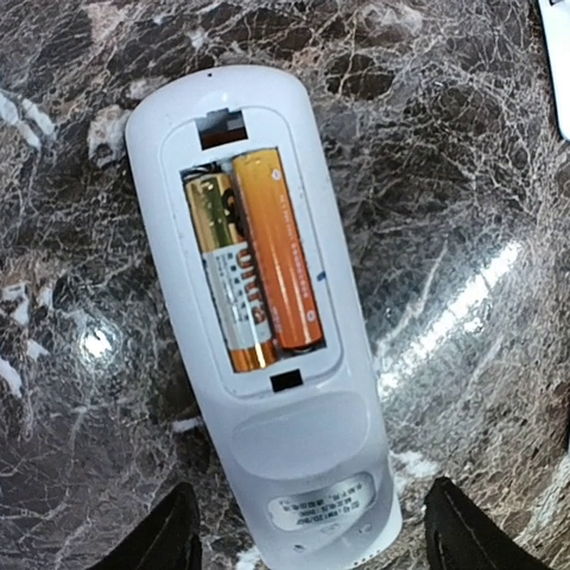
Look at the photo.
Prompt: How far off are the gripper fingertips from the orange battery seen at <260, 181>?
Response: 3.0in

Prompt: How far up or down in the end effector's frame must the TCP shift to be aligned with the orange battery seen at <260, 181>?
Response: up 2.9in

